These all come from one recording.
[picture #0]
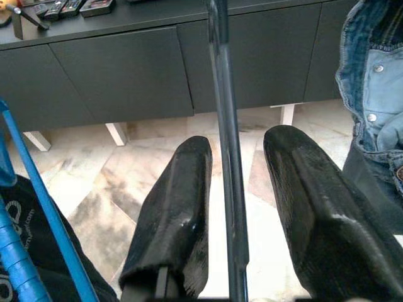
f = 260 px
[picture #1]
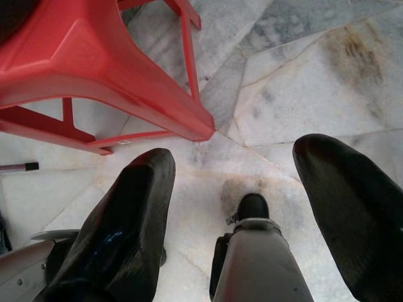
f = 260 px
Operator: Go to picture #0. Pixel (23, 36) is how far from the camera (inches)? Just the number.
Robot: 28.5
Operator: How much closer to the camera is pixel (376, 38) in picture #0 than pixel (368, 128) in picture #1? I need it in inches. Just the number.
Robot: 13.2
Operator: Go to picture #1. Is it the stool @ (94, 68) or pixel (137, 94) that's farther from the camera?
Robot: pixel (137, 94)
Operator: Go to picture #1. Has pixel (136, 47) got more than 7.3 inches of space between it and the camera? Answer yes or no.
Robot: yes
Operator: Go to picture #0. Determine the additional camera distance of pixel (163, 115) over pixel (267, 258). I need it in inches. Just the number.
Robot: 4.5
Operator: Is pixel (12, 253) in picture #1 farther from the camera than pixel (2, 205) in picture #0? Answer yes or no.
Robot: yes
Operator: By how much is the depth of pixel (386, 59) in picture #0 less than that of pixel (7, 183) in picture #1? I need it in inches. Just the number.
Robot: 20.5
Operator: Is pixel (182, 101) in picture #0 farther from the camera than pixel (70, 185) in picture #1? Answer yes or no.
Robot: yes
